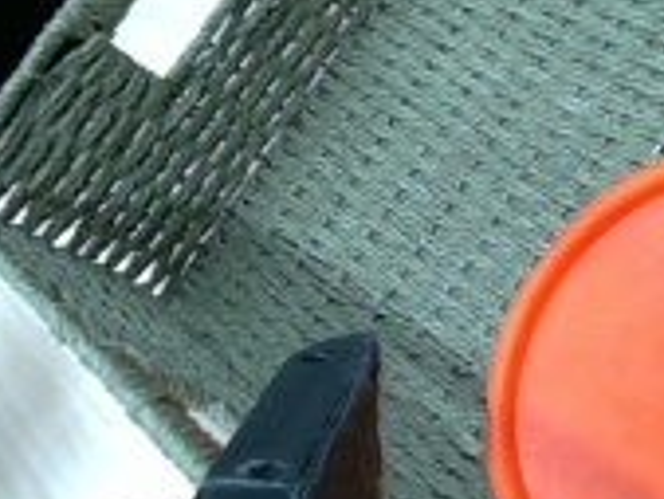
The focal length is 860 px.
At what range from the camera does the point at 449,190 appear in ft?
1.145

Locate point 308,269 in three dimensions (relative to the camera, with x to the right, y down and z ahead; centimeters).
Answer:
(-0.9, 0.9, 38.2)

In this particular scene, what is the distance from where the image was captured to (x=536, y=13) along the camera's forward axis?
362 mm

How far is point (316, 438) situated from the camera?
0.080 m

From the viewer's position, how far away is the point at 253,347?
1.251 feet

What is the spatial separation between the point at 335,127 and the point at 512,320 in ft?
0.544

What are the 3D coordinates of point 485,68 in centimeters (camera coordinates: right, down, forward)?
(6.6, -7.7, 36.7)

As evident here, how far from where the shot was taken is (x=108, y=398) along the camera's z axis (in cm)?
44.5

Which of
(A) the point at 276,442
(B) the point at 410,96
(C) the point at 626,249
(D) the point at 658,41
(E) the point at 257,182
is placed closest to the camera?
(A) the point at 276,442

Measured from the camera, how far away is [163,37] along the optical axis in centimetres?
57.0

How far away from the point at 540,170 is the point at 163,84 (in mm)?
165

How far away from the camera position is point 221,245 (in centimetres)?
42.3

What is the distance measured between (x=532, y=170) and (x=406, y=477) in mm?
126

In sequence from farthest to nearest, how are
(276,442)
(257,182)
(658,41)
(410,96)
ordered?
(257,182)
(410,96)
(658,41)
(276,442)

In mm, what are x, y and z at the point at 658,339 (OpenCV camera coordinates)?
(98, 27, 244)

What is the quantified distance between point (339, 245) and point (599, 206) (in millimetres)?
133

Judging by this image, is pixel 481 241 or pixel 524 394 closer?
pixel 524 394

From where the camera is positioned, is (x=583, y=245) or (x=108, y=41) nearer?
(x=583, y=245)

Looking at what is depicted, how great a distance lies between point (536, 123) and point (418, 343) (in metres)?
0.099

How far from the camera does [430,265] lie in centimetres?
33.8

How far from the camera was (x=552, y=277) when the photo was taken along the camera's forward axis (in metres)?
0.273

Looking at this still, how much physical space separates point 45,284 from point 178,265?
12.9 cm

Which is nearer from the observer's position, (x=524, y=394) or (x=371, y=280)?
(x=524, y=394)
